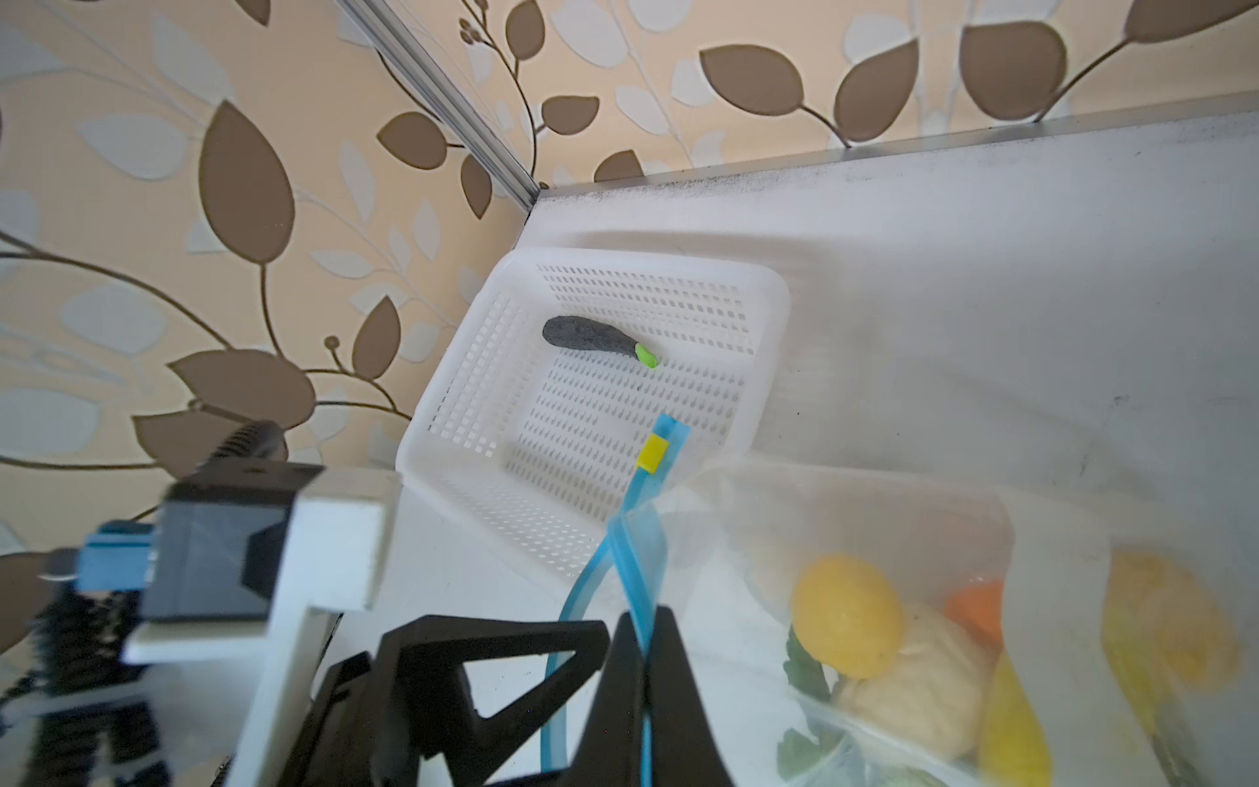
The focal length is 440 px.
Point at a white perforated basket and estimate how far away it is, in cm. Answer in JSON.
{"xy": [531, 424], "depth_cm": 52.5}
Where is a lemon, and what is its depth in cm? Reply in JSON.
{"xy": [867, 629], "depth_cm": 23.0}
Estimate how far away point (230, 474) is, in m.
0.109
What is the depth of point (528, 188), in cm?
75.6
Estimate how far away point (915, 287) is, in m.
0.381
